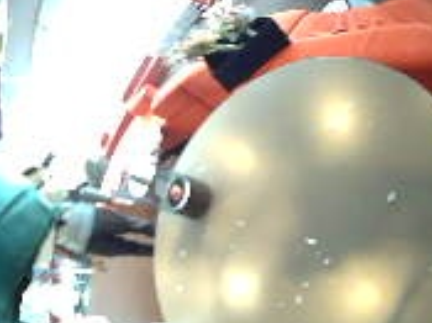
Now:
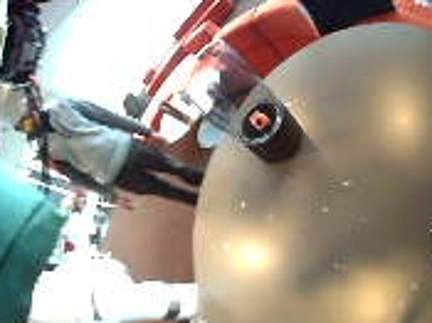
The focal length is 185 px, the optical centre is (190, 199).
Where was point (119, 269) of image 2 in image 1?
[103, 322]
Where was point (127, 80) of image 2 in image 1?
[85, 146]
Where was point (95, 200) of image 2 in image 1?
[72, 269]
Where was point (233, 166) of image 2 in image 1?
[173, 224]
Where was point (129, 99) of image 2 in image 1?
[90, 165]
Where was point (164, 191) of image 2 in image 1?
[133, 249]
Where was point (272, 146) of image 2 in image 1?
[190, 208]
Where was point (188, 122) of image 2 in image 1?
[144, 182]
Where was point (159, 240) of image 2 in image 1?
[141, 297]
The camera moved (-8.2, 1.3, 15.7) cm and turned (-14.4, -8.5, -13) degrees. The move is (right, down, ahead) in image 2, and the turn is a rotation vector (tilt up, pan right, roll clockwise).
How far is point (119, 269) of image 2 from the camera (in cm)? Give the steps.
Match in image 1: (103, 322)
Lens distortion: too large to triangulate
Estimated depth ~ 42.9 cm
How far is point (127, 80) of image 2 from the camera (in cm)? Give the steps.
Match in image 1: (85, 146)
Lens distortion: too large to triangulate
Estimated depth ~ 419.2 cm
